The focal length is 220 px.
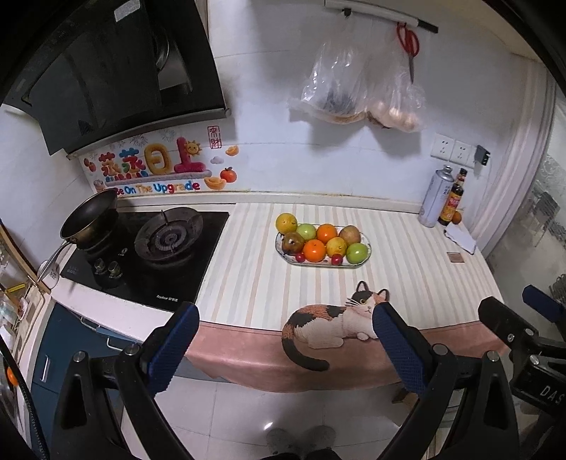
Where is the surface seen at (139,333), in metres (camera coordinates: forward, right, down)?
(0.433, -0.378, 0.241)

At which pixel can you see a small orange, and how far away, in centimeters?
(457, 217), 68.8 centimeters

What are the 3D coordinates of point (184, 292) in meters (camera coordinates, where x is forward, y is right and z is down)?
(0.525, -0.268, 0.137)

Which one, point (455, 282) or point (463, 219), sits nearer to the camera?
point (455, 282)

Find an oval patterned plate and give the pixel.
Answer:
[346,263]

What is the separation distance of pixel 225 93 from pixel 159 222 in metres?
0.487

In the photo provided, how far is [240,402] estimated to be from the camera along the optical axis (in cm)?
91.2

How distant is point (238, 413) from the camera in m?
0.867

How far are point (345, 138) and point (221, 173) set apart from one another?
0.444 m

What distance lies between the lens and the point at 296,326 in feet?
1.537

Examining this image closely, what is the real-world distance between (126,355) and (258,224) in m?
0.668

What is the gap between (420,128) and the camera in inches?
18.13

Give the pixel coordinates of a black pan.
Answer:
(88,216)

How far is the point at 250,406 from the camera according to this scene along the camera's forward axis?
90.0 centimetres

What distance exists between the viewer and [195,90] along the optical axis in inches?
17.02

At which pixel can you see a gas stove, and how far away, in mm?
[166,237], 650 mm

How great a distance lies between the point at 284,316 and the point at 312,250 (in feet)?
0.611

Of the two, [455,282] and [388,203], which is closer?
[455,282]

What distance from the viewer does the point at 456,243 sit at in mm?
640

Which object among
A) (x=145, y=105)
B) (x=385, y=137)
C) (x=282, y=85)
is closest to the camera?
(x=145, y=105)

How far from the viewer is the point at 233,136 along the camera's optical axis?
0.628 m
